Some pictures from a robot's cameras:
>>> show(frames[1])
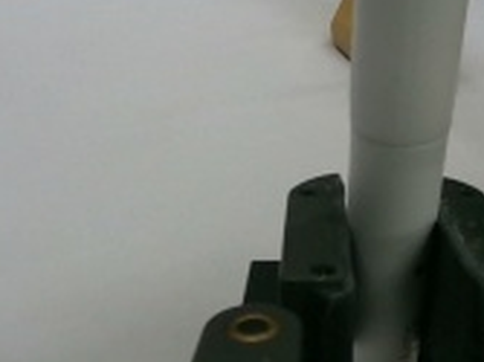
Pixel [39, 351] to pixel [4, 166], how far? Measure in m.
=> 0.091
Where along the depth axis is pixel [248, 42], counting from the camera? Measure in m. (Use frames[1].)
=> 0.396
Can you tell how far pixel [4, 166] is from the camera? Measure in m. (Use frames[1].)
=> 0.266
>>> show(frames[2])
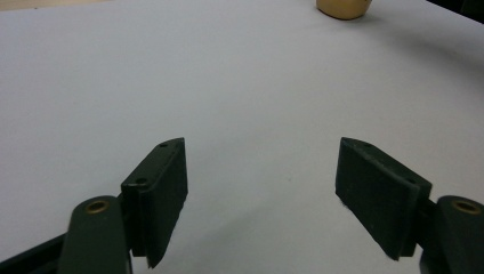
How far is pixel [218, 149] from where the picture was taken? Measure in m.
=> 0.179
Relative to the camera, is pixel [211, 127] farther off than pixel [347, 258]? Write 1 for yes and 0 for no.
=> 1
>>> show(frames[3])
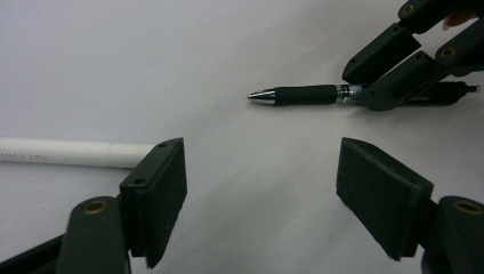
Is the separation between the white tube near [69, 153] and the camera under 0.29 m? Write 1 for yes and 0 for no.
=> 1
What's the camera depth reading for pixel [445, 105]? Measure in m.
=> 0.161
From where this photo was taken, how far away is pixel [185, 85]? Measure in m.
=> 0.166
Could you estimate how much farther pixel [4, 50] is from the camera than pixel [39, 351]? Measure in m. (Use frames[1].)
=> 0.129
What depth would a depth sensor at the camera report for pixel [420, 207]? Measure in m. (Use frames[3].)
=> 0.064
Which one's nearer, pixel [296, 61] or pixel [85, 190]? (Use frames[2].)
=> pixel [85, 190]
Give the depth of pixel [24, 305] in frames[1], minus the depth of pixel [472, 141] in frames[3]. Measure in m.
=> 0.066
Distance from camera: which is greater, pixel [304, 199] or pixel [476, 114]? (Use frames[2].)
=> pixel [476, 114]
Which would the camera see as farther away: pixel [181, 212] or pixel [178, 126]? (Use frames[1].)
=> pixel [178, 126]
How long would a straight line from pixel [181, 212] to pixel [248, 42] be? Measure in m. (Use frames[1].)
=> 0.169
